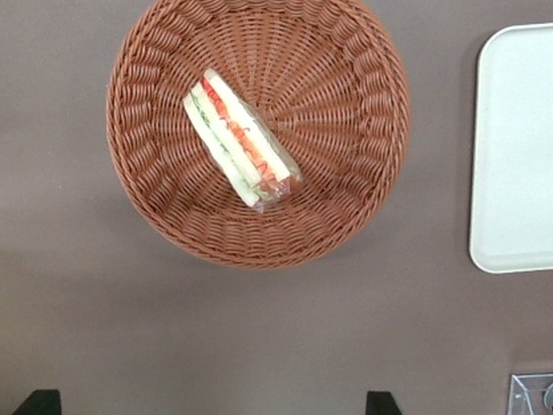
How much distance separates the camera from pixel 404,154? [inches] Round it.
roughly 20 in
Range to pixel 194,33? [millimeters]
roughly 517 mm
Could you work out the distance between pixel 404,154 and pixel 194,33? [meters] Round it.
roughly 0.24 m
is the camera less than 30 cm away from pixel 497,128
no
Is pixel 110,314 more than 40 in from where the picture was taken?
no
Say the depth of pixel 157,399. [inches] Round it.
roughly 25 in
